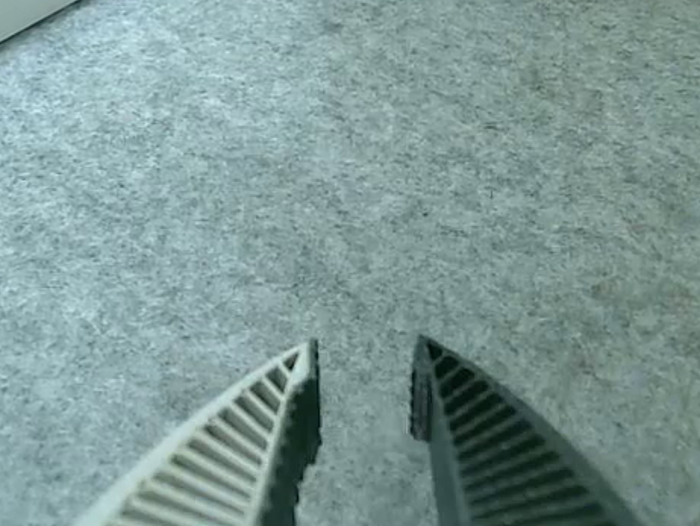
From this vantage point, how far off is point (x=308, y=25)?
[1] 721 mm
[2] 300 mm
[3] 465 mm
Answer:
2
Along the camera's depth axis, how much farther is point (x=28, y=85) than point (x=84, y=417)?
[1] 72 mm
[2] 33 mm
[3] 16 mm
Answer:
1
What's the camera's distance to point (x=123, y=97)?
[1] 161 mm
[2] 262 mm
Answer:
2
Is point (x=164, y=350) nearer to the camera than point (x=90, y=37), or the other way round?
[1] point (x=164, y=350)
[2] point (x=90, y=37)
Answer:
1
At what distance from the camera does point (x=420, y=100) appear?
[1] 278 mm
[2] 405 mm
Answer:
1
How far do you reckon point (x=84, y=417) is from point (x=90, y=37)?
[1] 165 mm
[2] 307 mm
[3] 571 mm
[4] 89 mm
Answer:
1
